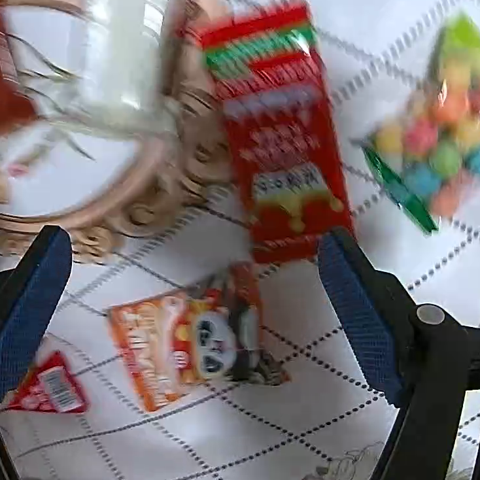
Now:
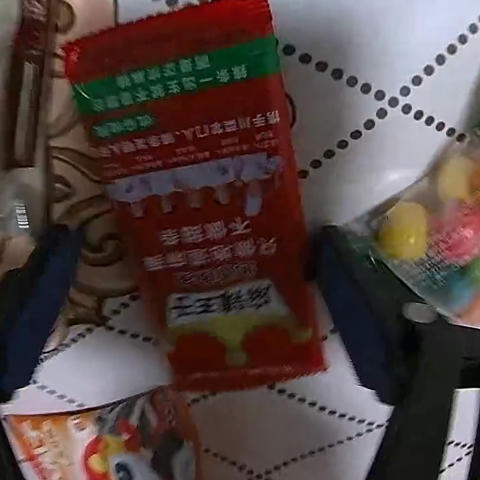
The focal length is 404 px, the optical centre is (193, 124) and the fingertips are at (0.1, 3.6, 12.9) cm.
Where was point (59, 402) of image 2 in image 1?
[157, 284]
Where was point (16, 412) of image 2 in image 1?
[116, 303]
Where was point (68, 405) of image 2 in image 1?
[164, 286]
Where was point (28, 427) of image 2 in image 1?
[127, 313]
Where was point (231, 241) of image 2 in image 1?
[293, 140]
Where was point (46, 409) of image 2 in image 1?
[143, 295]
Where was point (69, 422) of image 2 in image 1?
[163, 301]
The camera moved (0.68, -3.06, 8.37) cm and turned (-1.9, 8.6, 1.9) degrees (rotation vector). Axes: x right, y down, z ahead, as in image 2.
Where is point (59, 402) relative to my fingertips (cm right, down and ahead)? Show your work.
In image 1: (157, 284)
Lens distortion: too large to triangulate
Estimated depth: about 13.5 cm
Right of the camera: about -5.7 cm
Down from the camera: about 11.8 cm
Offset = (right, down, depth) - fingertips = (-5.7, 11.8, 13.5) - (0.1, 3.6, 12.9) = (-5.8, 8.2, 0.6) cm
Would closing now pinch that exact spot? no
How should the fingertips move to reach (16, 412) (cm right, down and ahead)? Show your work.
In image 1: (116, 303)
Lens distortion: too large to triangulate
Estimated depth: about 14.1 cm
Right of the camera: about -8.4 cm
Down from the camera: about 13.6 cm
Offset = (right, down, depth) - fingertips = (-8.4, 13.6, 14.1) - (0.1, 3.6, 12.9) = (-8.5, 10.0, 1.2) cm
Would closing now pinch that exact spot? no
